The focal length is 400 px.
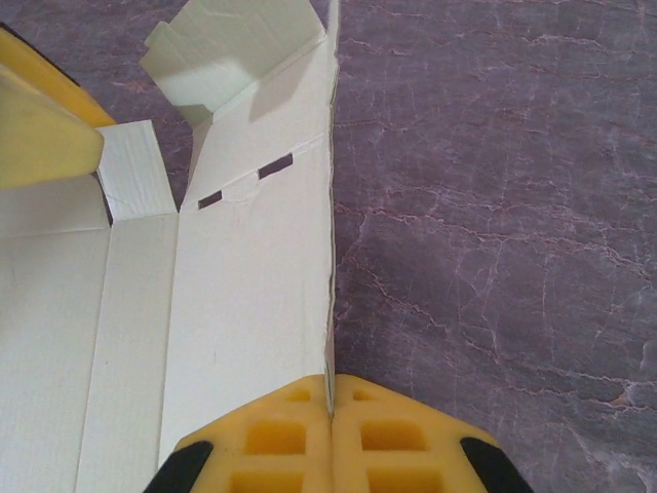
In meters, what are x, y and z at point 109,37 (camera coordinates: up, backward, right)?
(0.180, -0.347, -0.195)

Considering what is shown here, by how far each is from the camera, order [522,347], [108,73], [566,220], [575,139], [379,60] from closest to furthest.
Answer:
[522,347], [566,220], [575,139], [379,60], [108,73]

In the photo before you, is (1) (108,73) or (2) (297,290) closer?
(2) (297,290)

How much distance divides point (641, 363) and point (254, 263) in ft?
0.540

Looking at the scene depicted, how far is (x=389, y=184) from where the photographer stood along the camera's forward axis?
0.228 m

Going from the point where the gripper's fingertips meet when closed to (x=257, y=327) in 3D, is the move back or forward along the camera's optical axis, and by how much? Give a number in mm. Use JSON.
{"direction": "forward", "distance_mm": 44}

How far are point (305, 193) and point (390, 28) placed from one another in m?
0.213

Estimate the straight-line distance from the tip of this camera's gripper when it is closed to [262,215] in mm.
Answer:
77

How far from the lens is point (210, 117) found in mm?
195

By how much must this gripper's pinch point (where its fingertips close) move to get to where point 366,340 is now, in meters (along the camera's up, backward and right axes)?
(-0.011, -0.097, 0.016)

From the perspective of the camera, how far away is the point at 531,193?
210mm

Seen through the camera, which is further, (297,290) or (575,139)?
(575,139)

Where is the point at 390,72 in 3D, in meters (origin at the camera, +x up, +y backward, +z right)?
(0.115, -0.268, 0.039)

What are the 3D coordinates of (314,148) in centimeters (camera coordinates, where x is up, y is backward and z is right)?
(3.3, -13.8, -0.6)

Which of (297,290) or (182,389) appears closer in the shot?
(297,290)

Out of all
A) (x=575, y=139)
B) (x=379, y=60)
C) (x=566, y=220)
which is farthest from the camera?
(x=379, y=60)

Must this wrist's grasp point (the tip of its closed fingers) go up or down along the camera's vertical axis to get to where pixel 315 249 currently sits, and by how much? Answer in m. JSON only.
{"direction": "up", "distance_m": 0.033}

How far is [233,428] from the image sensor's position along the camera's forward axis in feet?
0.223

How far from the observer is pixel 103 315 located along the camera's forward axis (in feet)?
0.601

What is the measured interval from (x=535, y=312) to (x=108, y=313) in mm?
196

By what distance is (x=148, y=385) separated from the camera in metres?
0.166

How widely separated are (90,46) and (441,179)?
32.6 cm

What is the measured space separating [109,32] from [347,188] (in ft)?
0.931

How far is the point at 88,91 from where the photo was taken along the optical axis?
12.46 inches

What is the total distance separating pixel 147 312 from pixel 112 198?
0.061m

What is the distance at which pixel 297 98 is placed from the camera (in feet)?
0.490

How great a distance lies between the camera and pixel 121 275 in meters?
0.189
